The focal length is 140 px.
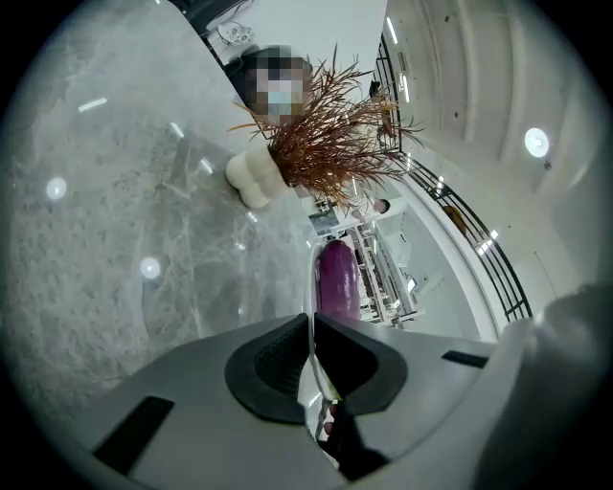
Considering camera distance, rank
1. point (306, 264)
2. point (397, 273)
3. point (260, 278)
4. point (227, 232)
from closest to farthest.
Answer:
point (227, 232), point (260, 278), point (306, 264), point (397, 273)

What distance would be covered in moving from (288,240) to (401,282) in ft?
7.693

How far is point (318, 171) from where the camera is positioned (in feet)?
0.593

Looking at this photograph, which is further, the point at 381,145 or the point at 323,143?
the point at 381,145

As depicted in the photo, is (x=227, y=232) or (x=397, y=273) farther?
(x=397, y=273)

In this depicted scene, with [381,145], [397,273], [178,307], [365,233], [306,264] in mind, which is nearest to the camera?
[178,307]

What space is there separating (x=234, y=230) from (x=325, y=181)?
0.484ft

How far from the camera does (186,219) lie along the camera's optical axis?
0.126 meters

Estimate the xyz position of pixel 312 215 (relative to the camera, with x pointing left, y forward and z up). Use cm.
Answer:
(-7.3, 240.4, 48.5)

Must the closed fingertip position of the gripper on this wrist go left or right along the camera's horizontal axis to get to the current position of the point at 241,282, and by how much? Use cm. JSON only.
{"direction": "left", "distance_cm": 9.8}

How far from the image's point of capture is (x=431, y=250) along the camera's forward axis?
239.2 cm

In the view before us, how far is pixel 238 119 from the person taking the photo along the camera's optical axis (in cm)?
27.8

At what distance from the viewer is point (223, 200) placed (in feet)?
0.618

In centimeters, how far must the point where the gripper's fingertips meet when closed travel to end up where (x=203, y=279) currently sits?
11.9

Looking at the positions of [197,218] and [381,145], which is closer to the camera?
[197,218]

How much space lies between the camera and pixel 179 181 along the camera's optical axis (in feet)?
0.402

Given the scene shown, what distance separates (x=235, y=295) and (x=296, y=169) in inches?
7.28

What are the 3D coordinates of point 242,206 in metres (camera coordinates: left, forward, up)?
(0.112, 0.231, 0.066)

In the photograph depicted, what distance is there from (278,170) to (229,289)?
0.173 m

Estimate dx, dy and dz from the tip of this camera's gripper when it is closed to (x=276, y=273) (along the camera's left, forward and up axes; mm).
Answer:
(70, 165, -3)

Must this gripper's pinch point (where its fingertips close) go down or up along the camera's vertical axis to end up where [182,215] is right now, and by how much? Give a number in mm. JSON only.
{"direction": "up", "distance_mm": 83}

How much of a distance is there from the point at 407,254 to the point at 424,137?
561.8cm

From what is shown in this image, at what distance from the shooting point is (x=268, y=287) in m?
0.236

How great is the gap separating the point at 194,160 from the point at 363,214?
7.439 feet

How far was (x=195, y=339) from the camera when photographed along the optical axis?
9.8cm

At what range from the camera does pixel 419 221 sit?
8.201 feet

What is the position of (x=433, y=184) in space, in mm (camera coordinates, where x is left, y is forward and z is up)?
(-3430, 3080, 1661)
